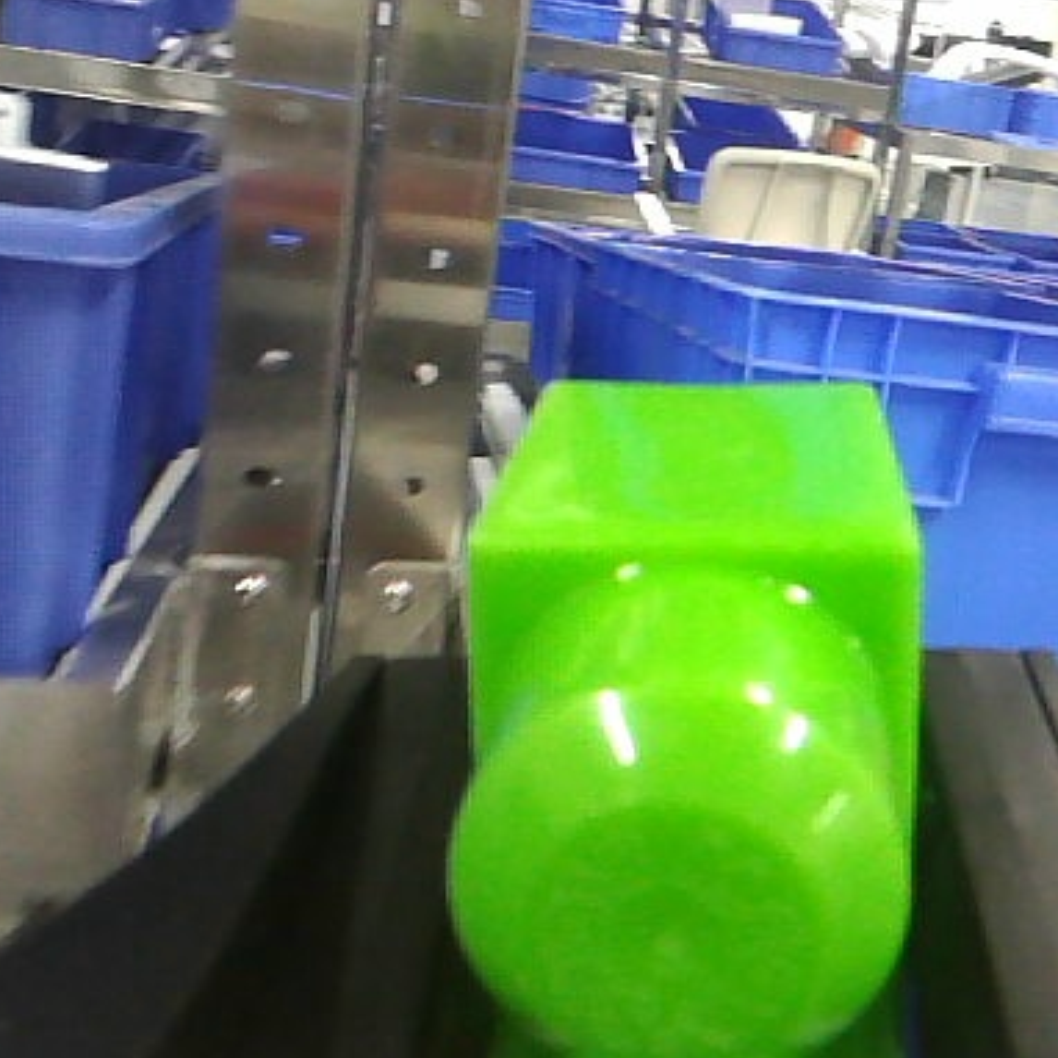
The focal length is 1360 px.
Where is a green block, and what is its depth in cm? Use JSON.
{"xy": [688, 555], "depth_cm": 8.8}
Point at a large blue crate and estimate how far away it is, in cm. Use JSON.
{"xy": [1042, 472], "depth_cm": 58.0}
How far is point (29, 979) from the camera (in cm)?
7.1
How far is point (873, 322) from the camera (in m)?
0.538
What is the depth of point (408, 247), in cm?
54.1
